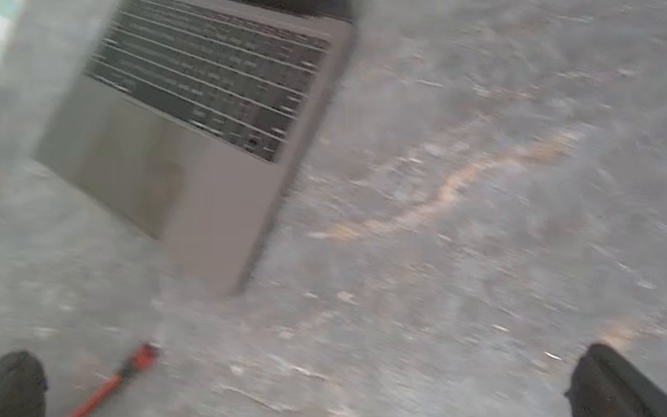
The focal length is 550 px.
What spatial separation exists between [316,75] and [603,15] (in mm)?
205

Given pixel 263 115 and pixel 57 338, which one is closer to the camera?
pixel 263 115

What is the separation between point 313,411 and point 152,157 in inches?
9.73

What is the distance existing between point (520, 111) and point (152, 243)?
30.4 centimetres

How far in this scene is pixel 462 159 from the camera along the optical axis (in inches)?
14.35

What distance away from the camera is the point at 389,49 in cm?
40.9

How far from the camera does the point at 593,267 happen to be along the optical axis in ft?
1.05

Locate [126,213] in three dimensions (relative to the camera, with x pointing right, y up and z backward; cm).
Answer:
(-18.3, -0.1, -48.2)

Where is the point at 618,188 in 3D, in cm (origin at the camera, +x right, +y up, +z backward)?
(16.0, 1.3, -32.2)

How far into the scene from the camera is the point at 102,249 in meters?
0.49

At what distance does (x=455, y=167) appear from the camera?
36.5 cm

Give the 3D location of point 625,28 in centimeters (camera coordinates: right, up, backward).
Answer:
(18.3, 10.7, -33.8)

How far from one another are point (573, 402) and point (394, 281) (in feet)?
0.83

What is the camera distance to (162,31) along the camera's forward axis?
529 millimetres

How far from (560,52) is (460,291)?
0.16m

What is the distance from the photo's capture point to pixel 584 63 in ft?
1.13

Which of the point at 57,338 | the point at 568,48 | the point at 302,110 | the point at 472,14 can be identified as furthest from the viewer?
the point at 57,338

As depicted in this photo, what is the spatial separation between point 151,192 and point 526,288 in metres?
0.31

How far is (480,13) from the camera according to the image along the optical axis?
38.4 cm

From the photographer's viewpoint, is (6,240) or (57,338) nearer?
(57,338)

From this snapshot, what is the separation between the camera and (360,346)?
36.6 centimetres

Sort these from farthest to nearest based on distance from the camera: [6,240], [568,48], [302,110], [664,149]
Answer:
1. [6,240]
2. [302,110]
3. [568,48]
4. [664,149]

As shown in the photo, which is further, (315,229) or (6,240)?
(6,240)
